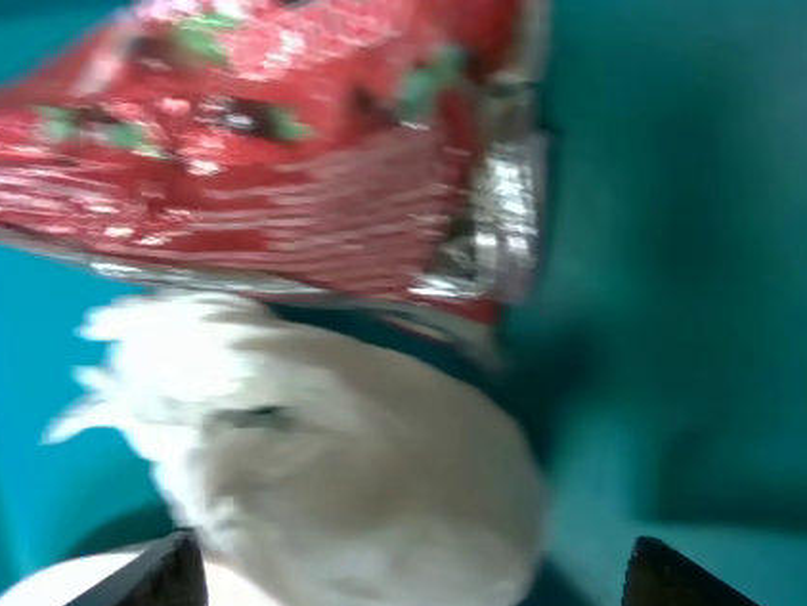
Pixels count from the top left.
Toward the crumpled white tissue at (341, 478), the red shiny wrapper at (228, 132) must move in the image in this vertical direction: down.
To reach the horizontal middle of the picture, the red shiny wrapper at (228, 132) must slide right.
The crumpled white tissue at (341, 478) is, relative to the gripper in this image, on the left.
